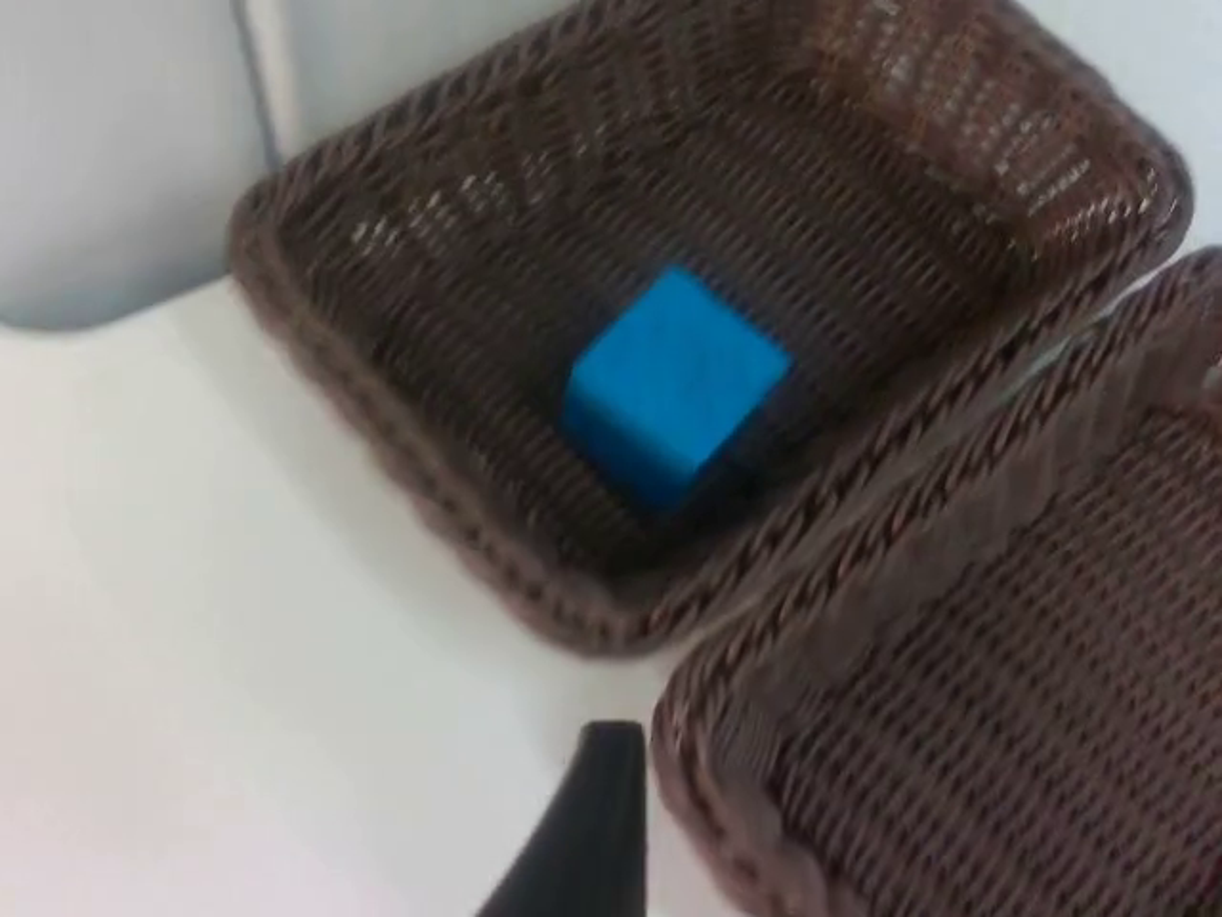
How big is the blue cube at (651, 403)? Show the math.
Actual size ≈ 6.7 cm
Opposite edges: (599, 467), (730, 307)
Apparent size = √((730 − 599)² + (467 − 307)²) = 207 px
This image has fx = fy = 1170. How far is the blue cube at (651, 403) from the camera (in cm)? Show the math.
Depth = focal length × actual size ÷ apparent size = 1170 × 6.7 ÷ 207 = 37.9 cm
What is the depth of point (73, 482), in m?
0.390
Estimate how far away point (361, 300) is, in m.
0.396
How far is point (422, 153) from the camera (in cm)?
38.3
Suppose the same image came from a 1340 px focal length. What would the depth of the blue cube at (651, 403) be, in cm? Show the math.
Depth = focal length × actual size ÷ apparent size = 1340 × 6.7 ÷ 207 = 43.4 cm
